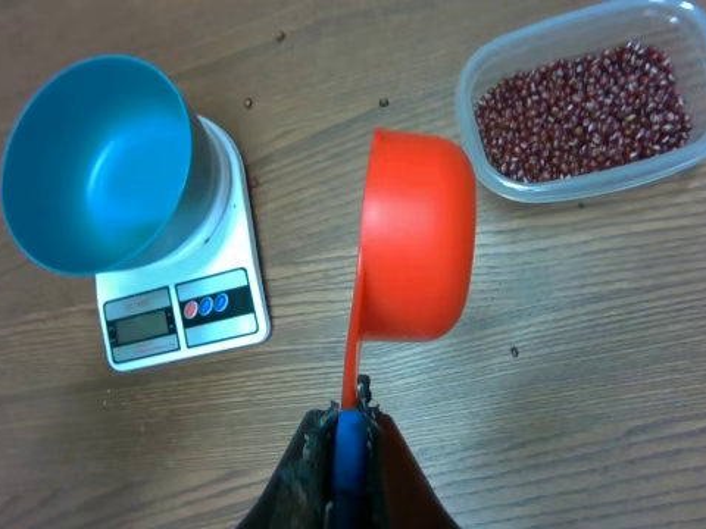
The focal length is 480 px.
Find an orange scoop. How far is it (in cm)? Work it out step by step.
Position in the image: (416, 225)
Endpoints: (358, 268), (468, 281)
Size in pixels = sqrt((468 - 358)**2 + (281 - 268)**2) = 111 px
True size ~ 2.8 cm
Depth = focal length * true size / size in pixels = 480 * 2.8 / 111 = 12.1 cm
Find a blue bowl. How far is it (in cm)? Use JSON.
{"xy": [103, 155], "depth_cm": 41.7}
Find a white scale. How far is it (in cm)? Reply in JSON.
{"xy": [181, 306], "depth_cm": 40.3}
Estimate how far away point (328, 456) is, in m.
0.075
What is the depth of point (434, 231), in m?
0.113
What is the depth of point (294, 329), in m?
0.397
